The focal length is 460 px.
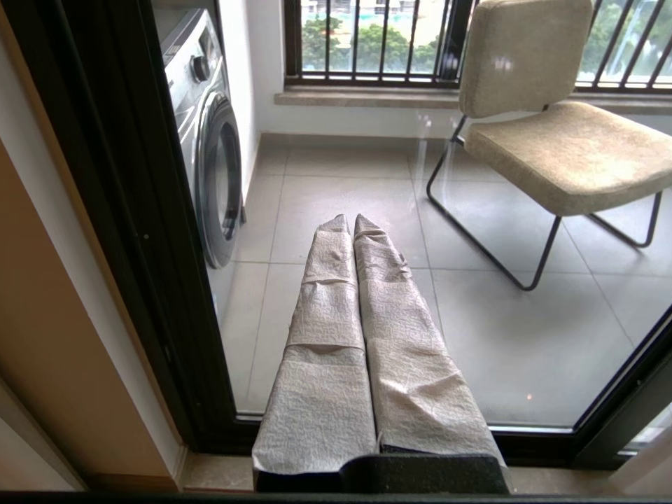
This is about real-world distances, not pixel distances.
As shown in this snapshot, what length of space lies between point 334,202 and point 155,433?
1093 millimetres

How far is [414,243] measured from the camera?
5.279 feet

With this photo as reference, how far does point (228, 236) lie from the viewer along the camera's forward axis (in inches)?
47.76

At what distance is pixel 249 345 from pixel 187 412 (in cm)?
35.5

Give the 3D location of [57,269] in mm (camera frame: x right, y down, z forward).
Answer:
(-334, 22, 533)

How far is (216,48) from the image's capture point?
1136 millimetres

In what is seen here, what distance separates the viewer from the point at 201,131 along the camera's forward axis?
0.957m

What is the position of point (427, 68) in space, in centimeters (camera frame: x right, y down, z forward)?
(37.1, -73.7, 189.6)

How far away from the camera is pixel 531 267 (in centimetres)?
154.2

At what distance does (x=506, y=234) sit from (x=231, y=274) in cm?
96.7

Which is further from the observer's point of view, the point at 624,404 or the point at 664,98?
the point at 664,98

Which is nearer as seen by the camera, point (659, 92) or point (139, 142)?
point (139, 142)

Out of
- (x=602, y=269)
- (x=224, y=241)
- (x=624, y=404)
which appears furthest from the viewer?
(x=602, y=269)

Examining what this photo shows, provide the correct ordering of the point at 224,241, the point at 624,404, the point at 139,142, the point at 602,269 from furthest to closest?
1. the point at 602,269
2. the point at 224,241
3. the point at 624,404
4. the point at 139,142

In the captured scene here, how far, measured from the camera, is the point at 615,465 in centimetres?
106.7

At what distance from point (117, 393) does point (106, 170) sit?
1.183 feet

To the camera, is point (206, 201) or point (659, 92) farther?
point (659, 92)

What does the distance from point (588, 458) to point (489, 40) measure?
1.148 m

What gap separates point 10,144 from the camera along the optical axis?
43.6cm

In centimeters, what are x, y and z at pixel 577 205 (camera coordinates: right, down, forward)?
(65.0, -12.2, 126.4)

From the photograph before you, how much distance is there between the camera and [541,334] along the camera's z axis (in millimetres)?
1365

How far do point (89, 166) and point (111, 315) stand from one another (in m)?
0.234

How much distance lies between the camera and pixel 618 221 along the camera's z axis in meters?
1.697
